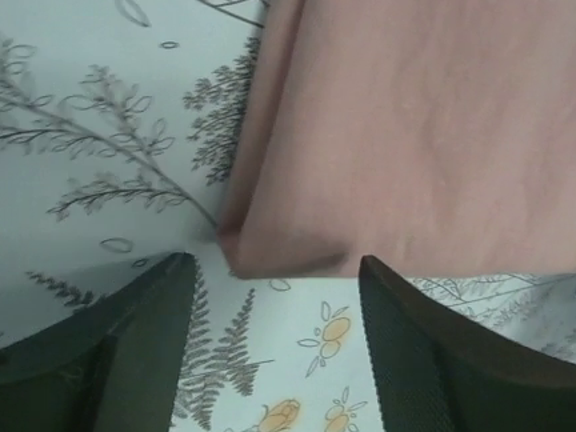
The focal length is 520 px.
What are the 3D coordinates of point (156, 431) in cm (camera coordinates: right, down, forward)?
(-2.9, 4.7, 11.5)

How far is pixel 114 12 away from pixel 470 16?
0.318ft

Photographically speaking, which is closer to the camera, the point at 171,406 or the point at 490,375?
the point at 490,375

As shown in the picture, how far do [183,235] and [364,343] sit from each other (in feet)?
0.348

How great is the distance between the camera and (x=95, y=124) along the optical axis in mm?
119

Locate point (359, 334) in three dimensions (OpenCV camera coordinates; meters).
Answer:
(0.029, 0.048, 0.214)

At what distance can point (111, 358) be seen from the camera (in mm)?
84

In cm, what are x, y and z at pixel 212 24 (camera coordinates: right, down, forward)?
(-1.8, -4.6, 12.3)

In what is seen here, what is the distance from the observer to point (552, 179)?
0.202 m

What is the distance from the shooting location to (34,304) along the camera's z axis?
13.2 cm

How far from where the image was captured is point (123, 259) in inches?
5.52

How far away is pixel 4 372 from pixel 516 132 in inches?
6.59

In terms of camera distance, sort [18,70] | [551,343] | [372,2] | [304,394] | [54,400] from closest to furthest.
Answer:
[54,400] < [18,70] < [372,2] < [304,394] < [551,343]

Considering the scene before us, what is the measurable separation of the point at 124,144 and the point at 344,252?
6.9 centimetres

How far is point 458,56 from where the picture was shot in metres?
0.150

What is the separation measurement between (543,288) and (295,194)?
0.688ft

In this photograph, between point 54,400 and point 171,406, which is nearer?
point 54,400

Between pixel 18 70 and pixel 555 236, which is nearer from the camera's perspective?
pixel 18 70

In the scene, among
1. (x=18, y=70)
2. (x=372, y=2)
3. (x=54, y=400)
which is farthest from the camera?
(x=372, y=2)

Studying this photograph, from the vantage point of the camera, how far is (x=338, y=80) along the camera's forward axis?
13.0cm

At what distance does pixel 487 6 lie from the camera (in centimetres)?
14.9

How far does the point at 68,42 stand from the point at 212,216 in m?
0.060

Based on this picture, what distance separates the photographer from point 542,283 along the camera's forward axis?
28.3cm
